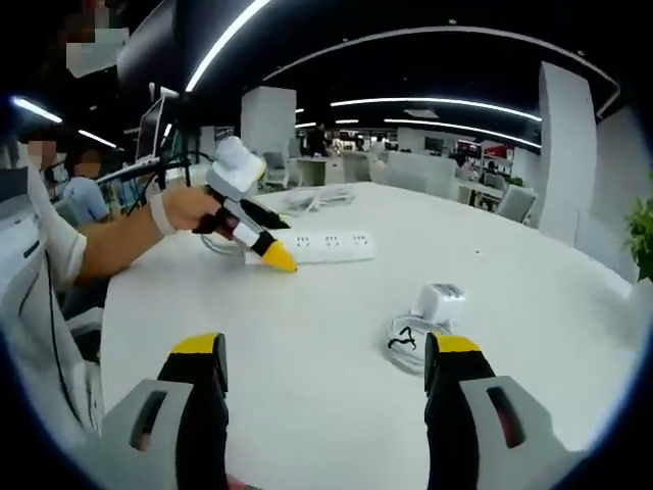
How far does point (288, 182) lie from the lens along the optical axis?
10.683ft

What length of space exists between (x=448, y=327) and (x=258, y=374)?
0.185 metres

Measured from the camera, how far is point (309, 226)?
468mm

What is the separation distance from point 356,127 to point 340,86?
1.140 meters

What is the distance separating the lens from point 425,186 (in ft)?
3.600

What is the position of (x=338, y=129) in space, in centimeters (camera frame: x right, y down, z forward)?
(30.3, -286.2, 482.8)

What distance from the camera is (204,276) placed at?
0.273m

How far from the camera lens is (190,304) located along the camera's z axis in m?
0.215

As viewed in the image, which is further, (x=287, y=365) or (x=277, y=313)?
(x=277, y=313)

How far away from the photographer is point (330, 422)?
0.374 feet

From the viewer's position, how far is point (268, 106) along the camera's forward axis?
3.818m

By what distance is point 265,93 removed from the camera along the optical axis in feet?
12.056

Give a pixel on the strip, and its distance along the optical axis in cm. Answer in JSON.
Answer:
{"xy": [332, 245], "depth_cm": 32.6}

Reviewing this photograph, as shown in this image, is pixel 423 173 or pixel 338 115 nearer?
pixel 423 173

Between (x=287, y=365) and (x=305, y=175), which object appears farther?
(x=305, y=175)

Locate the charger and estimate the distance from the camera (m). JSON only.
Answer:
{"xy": [440, 299], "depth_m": 0.188}

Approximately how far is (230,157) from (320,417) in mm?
295

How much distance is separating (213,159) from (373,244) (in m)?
0.273

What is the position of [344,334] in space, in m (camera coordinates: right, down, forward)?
(0.018, 0.088, 0.197)
